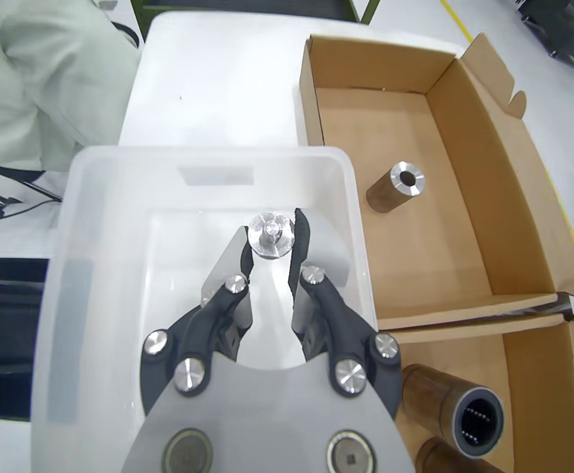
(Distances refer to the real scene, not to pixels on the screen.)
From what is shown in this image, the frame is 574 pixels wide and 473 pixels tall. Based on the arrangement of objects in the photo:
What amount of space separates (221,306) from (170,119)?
285mm

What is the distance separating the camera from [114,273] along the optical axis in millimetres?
205

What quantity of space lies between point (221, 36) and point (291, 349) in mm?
454

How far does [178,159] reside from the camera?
15.5 centimetres

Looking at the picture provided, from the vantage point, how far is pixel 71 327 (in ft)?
0.419

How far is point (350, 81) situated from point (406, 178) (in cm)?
18.1

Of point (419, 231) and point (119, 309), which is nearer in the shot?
point (119, 309)

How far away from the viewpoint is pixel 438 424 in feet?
0.481

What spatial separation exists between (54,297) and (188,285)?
107 mm

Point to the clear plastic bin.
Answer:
(205, 154)

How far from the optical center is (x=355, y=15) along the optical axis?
0.630 meters

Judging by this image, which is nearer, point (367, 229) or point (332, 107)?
point (367, 229)

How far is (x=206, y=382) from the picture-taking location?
55mm

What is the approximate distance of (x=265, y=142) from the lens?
27.5cm

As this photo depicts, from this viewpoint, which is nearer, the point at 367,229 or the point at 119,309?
the point at 119,309

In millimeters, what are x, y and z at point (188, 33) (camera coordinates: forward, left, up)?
(322, 148, 310)

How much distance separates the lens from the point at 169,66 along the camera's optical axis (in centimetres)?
29.8

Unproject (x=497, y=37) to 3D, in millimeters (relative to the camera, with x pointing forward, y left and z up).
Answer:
(1624, -1931, 1703)
